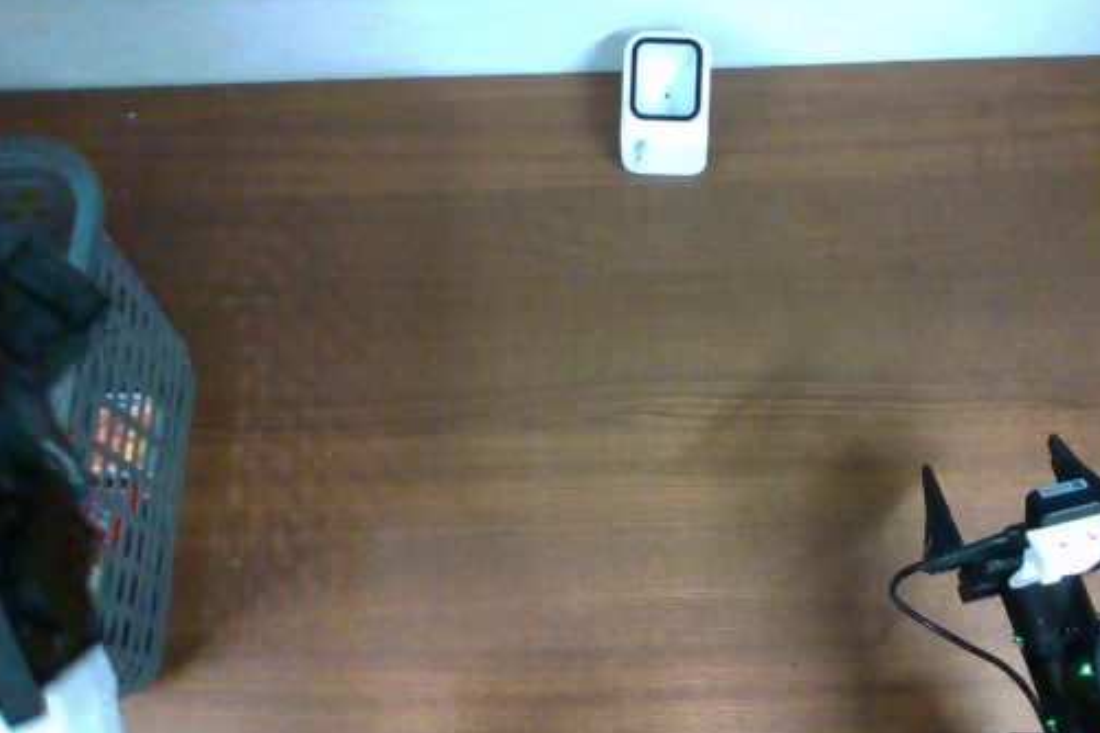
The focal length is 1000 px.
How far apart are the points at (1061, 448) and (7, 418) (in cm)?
66.0
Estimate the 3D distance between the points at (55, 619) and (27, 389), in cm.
12.2
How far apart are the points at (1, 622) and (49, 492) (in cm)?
5.5
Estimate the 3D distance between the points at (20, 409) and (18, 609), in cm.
10.4
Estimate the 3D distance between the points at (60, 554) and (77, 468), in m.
0.057
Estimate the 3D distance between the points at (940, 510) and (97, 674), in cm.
54.7
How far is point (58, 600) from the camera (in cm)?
34.6
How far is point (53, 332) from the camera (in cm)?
47.4
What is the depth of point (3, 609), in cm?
32.4
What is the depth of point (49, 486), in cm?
36.5
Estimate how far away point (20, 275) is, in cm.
47.4
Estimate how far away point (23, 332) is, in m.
0.466
